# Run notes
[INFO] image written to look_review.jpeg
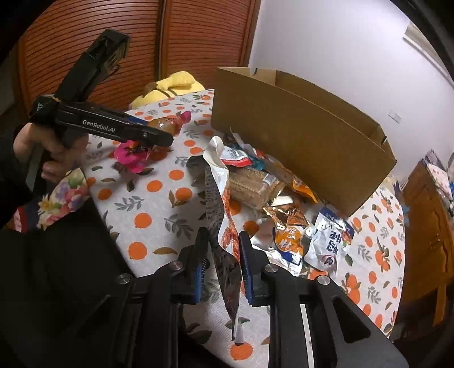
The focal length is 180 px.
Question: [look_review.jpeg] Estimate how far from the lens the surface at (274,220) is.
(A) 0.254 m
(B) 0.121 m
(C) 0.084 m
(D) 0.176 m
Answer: D

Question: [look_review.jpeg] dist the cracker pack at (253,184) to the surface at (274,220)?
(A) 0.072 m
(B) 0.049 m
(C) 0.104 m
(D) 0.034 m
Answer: B

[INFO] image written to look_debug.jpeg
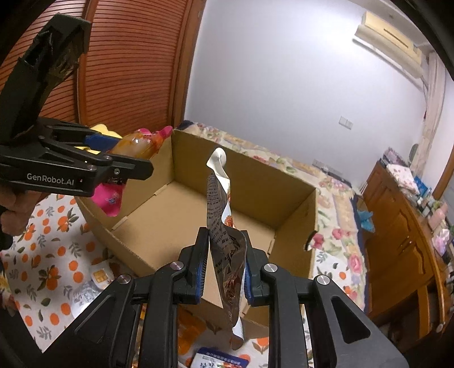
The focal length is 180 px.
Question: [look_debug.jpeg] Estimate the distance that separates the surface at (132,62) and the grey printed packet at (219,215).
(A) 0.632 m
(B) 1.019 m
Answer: B

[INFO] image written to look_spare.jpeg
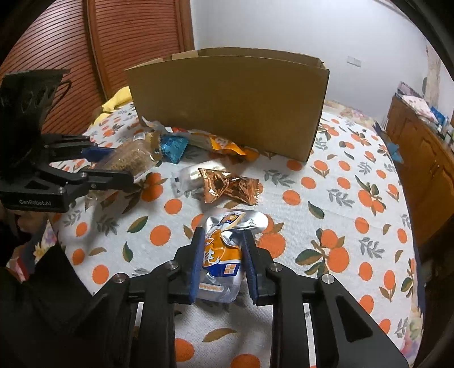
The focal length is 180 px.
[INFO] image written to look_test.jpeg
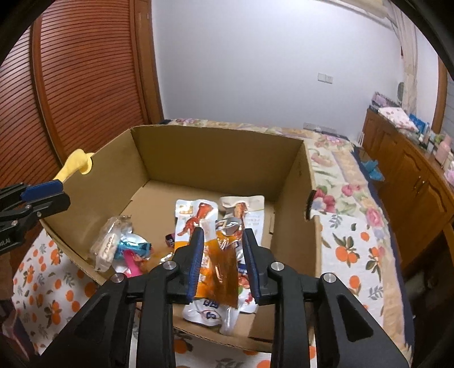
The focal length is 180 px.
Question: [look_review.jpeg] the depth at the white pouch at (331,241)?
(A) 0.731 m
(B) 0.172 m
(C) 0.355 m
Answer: B

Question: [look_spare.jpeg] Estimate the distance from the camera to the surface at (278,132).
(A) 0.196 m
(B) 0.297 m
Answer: A

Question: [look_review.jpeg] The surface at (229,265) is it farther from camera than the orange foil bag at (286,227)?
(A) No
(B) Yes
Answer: A

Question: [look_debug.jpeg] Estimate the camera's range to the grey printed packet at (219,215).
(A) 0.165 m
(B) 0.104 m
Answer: B

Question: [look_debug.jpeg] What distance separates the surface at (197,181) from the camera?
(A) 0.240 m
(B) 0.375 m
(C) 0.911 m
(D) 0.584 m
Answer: B

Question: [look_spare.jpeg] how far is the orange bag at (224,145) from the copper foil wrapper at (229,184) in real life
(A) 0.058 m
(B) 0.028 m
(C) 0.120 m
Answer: A

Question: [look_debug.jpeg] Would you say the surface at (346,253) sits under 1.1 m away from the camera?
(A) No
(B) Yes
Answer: B

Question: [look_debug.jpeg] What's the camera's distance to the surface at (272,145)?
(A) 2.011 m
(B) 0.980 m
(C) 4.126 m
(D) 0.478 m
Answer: A

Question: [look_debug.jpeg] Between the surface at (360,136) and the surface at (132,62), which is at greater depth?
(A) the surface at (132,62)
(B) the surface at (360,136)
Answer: B

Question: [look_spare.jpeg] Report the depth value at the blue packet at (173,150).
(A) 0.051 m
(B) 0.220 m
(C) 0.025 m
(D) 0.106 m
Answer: B

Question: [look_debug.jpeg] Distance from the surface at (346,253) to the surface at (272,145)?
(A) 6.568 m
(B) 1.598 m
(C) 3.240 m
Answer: B

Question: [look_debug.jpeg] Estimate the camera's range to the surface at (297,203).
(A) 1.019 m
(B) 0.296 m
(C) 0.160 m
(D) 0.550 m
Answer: B

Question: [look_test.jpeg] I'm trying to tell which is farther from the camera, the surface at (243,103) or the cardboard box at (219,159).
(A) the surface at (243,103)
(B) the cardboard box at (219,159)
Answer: A

